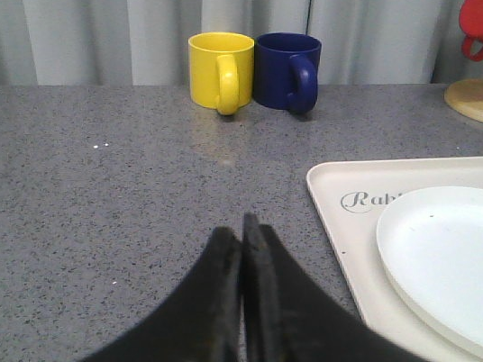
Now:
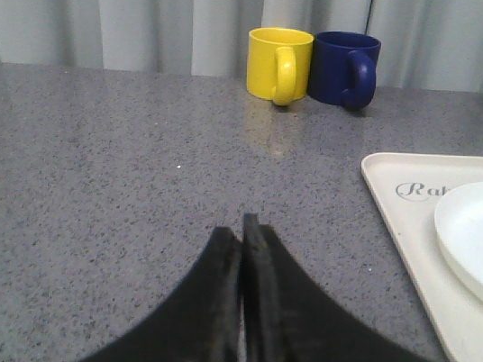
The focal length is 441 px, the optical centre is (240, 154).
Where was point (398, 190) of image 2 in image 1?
[343, 202]
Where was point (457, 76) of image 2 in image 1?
[398, 69]
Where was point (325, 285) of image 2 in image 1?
hidden
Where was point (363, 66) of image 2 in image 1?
[304, 70]
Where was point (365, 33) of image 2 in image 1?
[306, 32]
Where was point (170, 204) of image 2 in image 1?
[112, 243]
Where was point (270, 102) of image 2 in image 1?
[215, 111]
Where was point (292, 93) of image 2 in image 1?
[236, 102]
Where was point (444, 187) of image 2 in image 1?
[387, 194]
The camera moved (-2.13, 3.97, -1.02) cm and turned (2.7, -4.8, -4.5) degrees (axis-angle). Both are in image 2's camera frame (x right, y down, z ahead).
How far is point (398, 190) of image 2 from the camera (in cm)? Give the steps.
In image 1: (343, 202)
Lens distortion: small
Corrected for the turn = (343, 202) rotated by (-2.7, 4.8, 4.5) degrees = (379, 234)
Shift in y = 234 - 190 = 44 px
Pixels from centre = 234 - 154 = 80 px
Depth = (focal length × move down - pixels from centre × move ahead) / shift = (441 × 3.97 - 80 × (-1.02)) / 44 = (1750.77 - (-81.6)) / 44 = 1832.37 / 44 = 41.6 cm
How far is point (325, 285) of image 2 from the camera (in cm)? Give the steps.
In image 1: hidden, so can't triangulate
Estimated depth ≈ 30.4 cm
